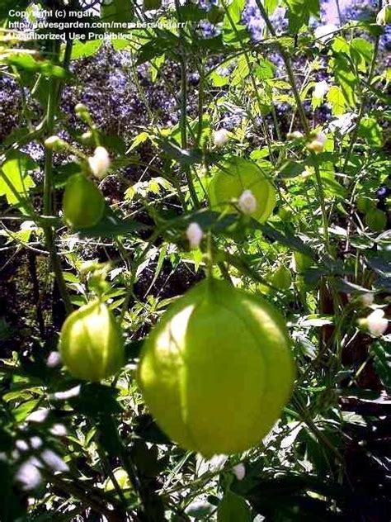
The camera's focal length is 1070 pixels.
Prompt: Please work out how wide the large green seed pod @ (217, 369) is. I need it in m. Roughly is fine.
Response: 0.03

